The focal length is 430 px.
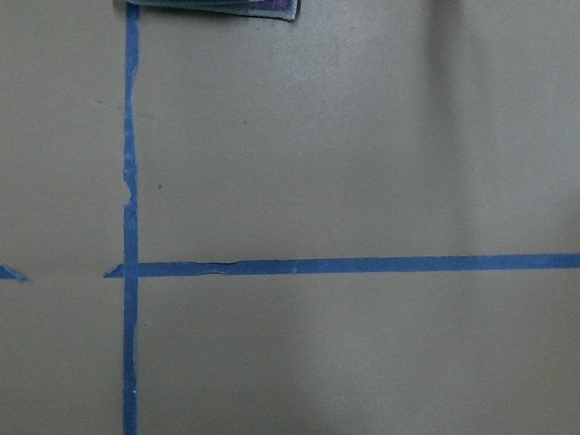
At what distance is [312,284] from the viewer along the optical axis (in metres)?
0.296

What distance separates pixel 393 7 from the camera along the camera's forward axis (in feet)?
0.989

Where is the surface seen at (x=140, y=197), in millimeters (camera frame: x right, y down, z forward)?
(-105, -14, 300)

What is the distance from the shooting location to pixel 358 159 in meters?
0.298

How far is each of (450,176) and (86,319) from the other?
27.2 centimetres

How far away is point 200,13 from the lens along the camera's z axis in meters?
0.304

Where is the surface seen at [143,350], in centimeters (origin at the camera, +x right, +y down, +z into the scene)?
(-10.1, 9.2, 29.6)

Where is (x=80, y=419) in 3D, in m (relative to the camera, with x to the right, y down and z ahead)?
(-0.145, 0.140, 0.295)

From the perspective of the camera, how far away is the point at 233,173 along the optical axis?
0.983ft

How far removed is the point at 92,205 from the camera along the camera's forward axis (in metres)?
0.301

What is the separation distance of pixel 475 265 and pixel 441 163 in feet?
0.241

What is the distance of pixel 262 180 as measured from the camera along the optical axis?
29.9 centimetres

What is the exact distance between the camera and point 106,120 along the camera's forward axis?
0.303 m

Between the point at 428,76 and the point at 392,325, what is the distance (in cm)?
17.5

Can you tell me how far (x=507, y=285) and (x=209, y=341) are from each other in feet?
0.681

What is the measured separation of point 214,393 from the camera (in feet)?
0.966

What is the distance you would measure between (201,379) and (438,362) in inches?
6.41

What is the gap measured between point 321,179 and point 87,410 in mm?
228
